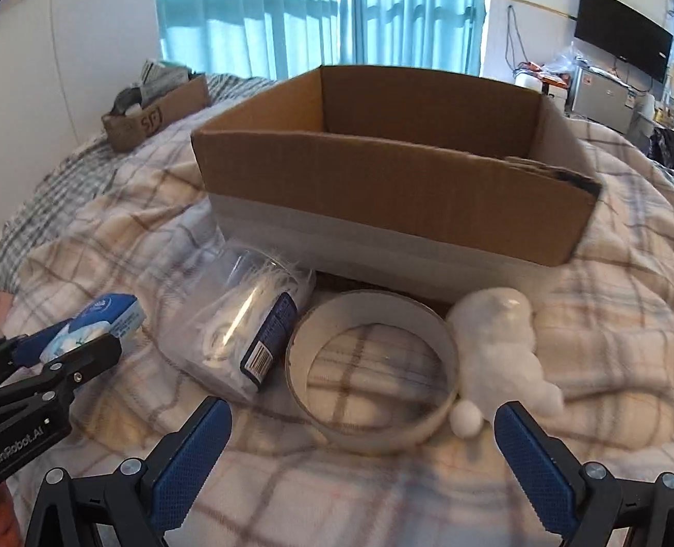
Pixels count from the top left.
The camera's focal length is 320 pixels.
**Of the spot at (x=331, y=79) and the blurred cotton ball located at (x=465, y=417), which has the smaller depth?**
the blurred cotton ball located at (x=465, y=417)

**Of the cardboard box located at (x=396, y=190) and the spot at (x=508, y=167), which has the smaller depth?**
the spot at (x=508, y=167)

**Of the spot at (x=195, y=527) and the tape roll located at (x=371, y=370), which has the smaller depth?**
the spot at (x=195, y=527)

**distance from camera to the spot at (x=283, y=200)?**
16 centimeters

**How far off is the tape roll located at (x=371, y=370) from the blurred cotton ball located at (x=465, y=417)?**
6 centimeters

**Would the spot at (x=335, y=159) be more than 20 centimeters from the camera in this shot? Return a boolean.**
false

